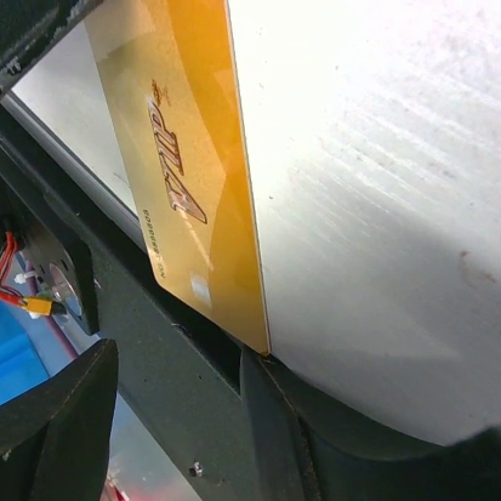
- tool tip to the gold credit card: 85 mm
